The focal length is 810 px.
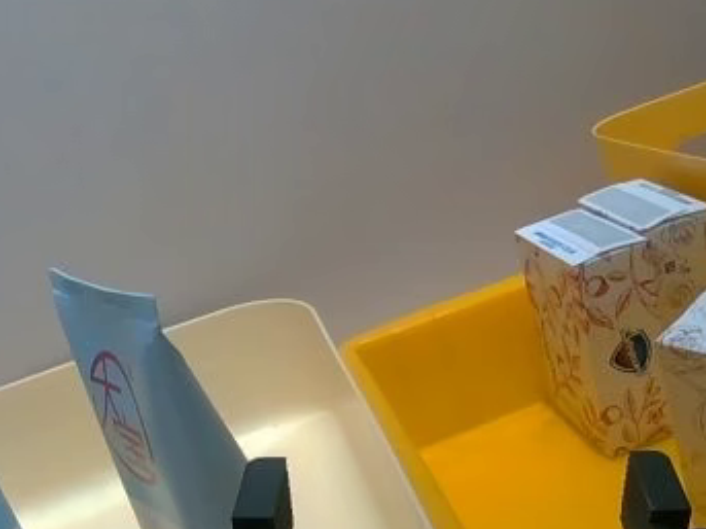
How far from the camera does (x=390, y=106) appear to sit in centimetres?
48.0

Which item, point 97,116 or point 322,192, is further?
point 322,192

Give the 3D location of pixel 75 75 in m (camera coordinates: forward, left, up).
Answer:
(0.434, 0.140, 0.095)

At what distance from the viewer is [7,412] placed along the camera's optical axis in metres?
0.45

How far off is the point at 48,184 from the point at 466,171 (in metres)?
0.24

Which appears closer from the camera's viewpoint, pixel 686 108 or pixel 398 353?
pixel 398 353

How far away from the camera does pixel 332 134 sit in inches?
18.72

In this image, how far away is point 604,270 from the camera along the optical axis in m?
0.33

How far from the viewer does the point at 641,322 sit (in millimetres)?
335

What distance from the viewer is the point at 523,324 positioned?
0.40 metres

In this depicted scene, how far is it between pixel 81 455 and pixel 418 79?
0.29 metres

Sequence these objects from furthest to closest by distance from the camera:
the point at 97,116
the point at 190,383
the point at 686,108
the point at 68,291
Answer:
the point at 686,108
the point at 97,116
the point at 68,291
the point at 190,383

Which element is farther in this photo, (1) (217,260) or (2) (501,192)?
(2) (501,192)

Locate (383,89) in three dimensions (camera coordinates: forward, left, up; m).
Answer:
(0.477, -0.019, 0.100)

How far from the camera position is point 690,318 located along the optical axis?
251 millimetres

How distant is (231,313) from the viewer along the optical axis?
46.1 cm

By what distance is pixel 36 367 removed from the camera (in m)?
0.46

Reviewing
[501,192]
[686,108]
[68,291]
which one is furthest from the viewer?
[501,192]

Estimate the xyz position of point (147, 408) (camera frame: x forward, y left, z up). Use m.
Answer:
(0.196, 0.049, -0.035)

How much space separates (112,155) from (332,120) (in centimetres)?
12.1

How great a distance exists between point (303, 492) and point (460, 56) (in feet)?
0.87

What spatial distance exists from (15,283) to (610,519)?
1.076ft

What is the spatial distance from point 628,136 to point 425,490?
0.947 ft
